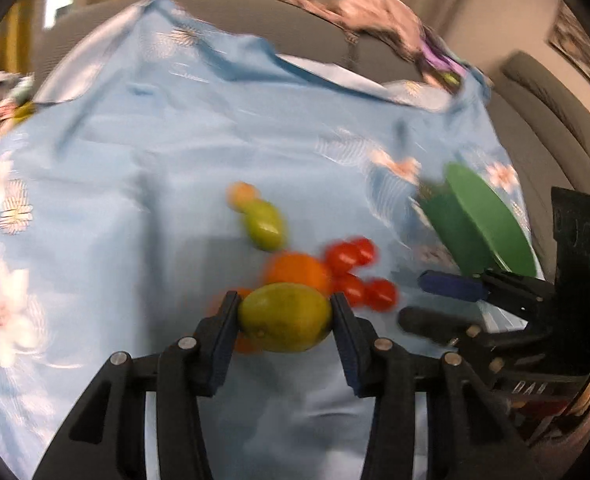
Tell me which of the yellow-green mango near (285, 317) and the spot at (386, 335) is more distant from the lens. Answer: spot at (386, 335)
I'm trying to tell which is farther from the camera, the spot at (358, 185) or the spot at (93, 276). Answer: spot at (358, 185)
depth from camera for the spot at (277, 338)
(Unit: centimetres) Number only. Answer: 10.0
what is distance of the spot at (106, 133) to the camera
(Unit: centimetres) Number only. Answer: 20.9
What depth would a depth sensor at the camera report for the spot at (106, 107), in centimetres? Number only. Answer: 23.3
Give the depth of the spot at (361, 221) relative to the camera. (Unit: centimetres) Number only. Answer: 25.6
